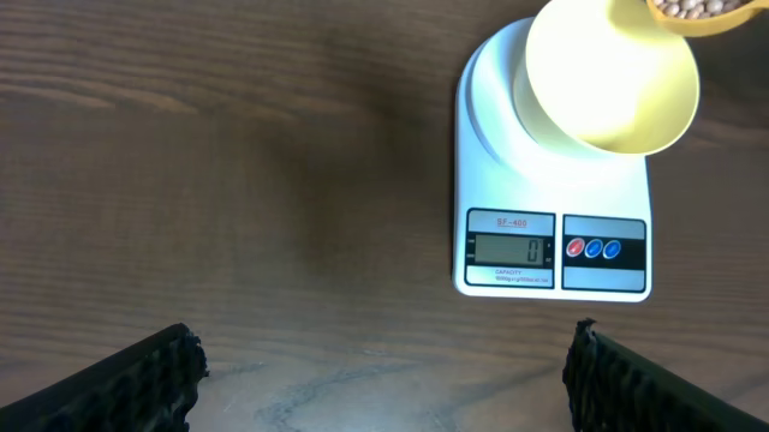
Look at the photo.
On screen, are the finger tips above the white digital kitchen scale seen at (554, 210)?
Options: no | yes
no
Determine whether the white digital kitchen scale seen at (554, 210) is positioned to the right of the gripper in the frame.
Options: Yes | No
Yes
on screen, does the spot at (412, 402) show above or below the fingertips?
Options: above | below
below
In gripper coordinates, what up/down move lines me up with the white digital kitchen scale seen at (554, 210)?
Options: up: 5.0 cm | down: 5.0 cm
down: 5.0 cm
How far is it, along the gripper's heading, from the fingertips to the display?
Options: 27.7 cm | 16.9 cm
16.9 cm
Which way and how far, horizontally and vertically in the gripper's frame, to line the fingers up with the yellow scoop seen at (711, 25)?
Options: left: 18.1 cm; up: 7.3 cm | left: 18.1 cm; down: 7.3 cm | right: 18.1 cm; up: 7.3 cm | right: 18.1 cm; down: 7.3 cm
right: 18.1 cm; up: 7.3 cm
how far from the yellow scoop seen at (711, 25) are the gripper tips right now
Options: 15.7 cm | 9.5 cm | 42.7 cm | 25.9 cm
25.9 cm
